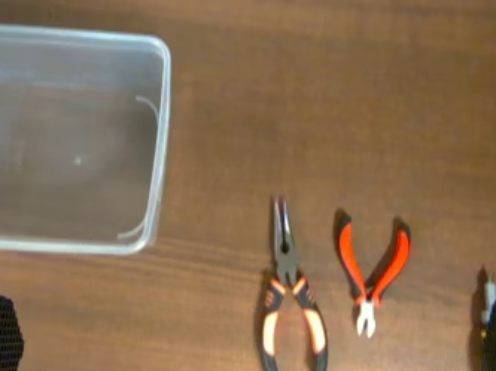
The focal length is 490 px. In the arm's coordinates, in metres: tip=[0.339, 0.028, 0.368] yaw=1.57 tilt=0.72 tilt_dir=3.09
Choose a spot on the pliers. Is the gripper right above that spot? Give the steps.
Pliers: pixel (288, 279)
Spot straight below the gripper: (235, 296)
Offset right in the image ≈ 0.050 m
Offset up in the image ≈ 0.016 m
Image right, in the arm's axes = (cos(yaw), sin(yaw)) = (cos(1.57), sin(1.57)) = (0.001, 1.000)
Image up, in the arm's axes = (-sin(yaw), cos(yaw)) = (-1.000, 0.001)
Move = offset right · image right + offset up · image up = 0.050 · (0.001, 1.000) + 0.016 · (-1.000, 0.001) = (-0.016, 0.050) m
Goal = tip + move = (0.339, 0.028) + (-0.016, 0.050) = (0.323, 0.078) m
Length of the move = √((-0.016)² + 0.050²) = 0.052 m
Lined up (within 0.02 m)? 0.052 ≥ 0.02, so no
